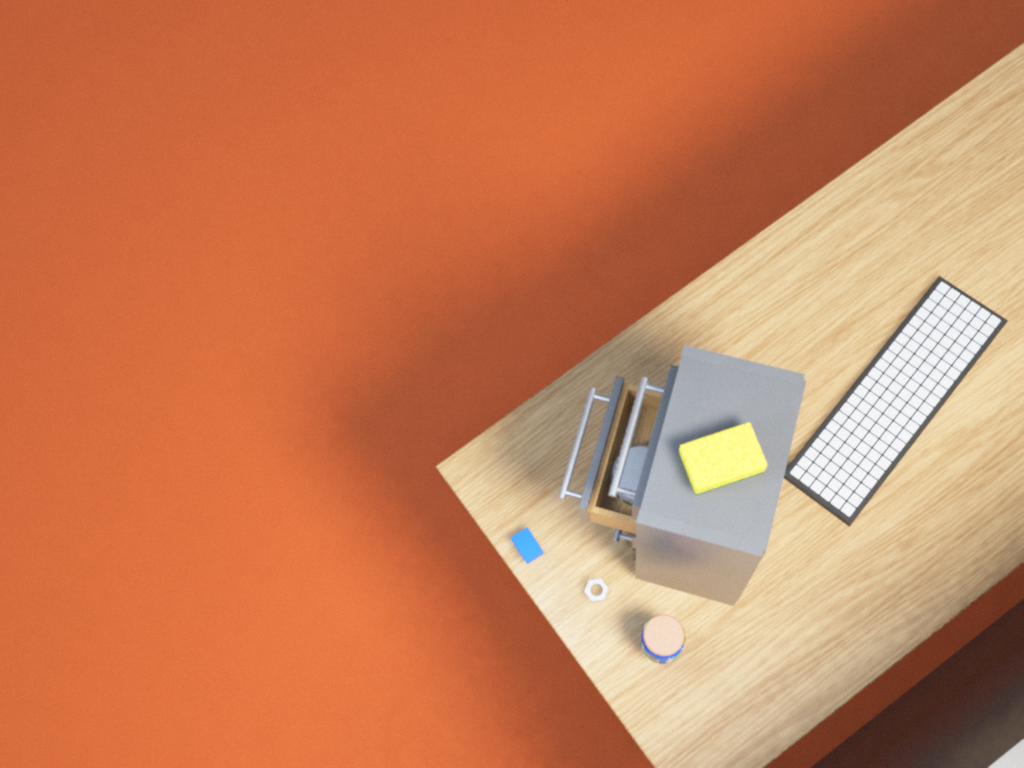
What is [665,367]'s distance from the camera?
193.0cm

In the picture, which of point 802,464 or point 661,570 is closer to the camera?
point 661,570

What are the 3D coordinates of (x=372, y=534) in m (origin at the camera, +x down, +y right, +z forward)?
(0.356, -0.330, 2.758)

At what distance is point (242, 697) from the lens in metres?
2.664

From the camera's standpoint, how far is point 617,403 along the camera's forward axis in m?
1.611

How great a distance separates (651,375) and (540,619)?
3.042 ft

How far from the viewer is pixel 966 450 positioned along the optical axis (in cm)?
183.6

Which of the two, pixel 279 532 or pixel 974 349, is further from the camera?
pixel 279 532

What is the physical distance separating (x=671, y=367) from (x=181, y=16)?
7.733 ft

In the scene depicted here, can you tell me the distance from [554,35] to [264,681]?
1.831 m

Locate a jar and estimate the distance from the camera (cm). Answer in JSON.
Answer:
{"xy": [663, 639], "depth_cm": 168.3}

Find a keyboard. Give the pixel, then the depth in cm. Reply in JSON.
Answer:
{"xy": [893, 400], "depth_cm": 186.0}

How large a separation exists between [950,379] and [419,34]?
1.904m

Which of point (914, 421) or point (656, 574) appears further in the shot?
point (914, 421)

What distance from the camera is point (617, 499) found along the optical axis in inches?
64.69

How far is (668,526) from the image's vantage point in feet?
4.675

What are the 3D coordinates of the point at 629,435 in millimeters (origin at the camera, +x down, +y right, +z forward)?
(67, 154, 1522)

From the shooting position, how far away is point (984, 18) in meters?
3.046

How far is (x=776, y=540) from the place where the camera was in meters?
1.820
